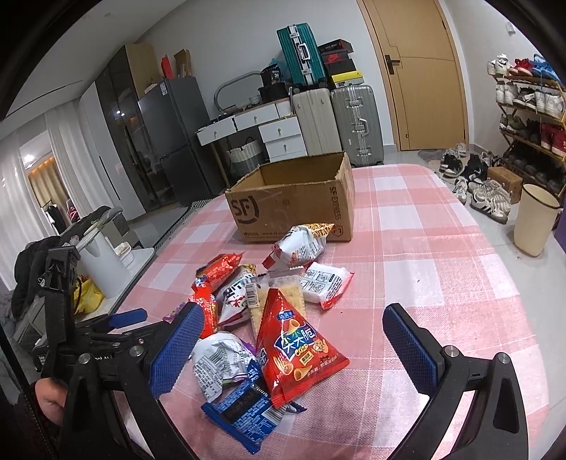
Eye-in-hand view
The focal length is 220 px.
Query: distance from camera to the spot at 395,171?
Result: roughly 62.3 centimeters
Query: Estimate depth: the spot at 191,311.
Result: roughly 9.4 centimeters
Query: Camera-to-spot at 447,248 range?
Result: roughly 29.3 centimeters
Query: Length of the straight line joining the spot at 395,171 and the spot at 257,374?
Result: roughly 67.8 centimeters
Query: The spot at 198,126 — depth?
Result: roughly 237.6 centimeters
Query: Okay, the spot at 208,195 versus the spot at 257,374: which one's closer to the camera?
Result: the spot at 257,374
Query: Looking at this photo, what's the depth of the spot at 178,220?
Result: roughly 243.8 centimeters
